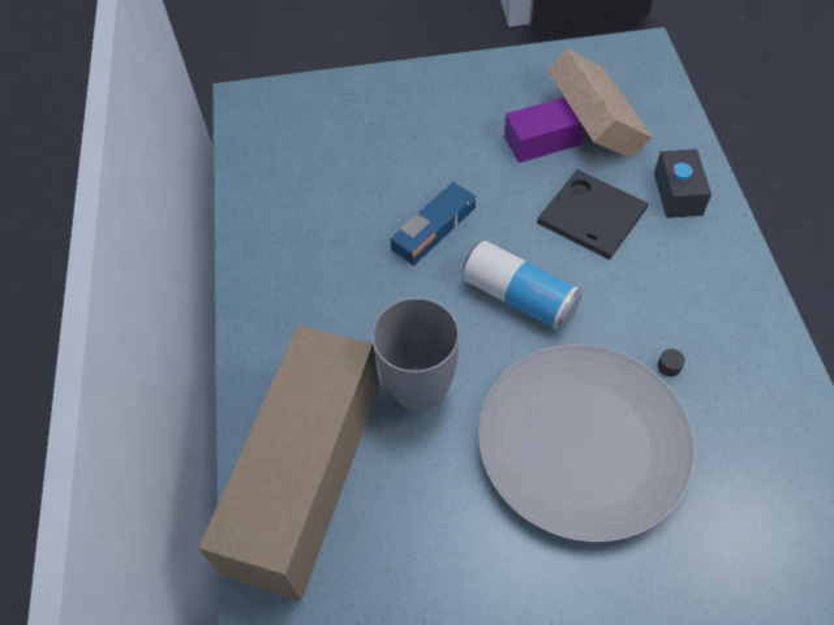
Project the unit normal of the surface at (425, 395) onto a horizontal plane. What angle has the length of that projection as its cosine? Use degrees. 6
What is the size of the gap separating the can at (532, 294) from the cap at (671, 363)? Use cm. 10.7
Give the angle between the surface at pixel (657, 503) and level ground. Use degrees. 28
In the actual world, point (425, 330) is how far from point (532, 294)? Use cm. 13.3
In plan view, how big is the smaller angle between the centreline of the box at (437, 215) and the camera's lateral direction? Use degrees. 49
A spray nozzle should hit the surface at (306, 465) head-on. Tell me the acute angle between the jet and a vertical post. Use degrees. 0
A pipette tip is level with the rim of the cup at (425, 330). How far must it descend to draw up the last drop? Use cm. 11.4
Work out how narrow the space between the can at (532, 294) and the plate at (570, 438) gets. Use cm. 2.3
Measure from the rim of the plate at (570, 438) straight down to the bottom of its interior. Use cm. 2.0
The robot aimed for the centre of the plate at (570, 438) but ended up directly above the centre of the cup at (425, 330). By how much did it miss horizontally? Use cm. 18.6
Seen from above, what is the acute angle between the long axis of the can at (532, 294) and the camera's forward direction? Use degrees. 52
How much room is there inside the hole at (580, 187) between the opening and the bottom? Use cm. 0.9
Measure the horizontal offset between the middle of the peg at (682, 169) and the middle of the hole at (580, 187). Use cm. 11.9
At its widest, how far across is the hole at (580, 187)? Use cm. 2.6
